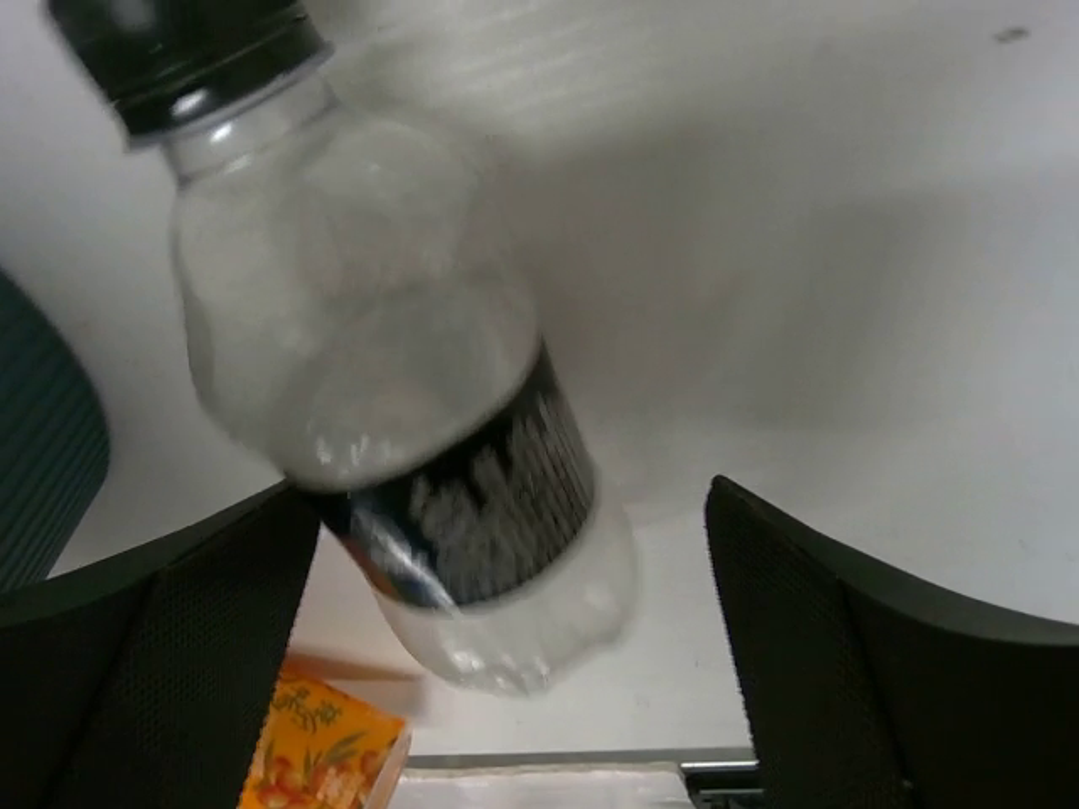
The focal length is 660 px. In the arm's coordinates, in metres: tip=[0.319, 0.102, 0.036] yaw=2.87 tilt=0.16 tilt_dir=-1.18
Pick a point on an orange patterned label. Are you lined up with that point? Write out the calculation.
Orange patterned label: at (321, 742)
Spot straight below the gripper: (512, 488)
Error right in the image ~ -0.081 m
Error up in the image ~ -0.166 m
Image right, in the arm's axes = (cos(yaw), sin(yaw)) = (cos(2.87), sin(2.87)) = (-0.963, 0.268)
Image up, in the arm's axes = (-sin(yaw), cos(yaw)) = (-0.268, -0.963)
Move = error right * image right + error up * image up = -0.081 * (-0.963, 0.268) + (-0.166) * (-0.268, -0.963) = (0.122, 0.138) m
Target = tip + move = (0.319, 0.102) + (0.122, 0.138) = (0.441, 0.240) m
Length of the move = sqrt(0.122**2 + 0.138**2) = 0.184 m
Lined up (within 0.02 m)? 0.184 >= 0.02, so no
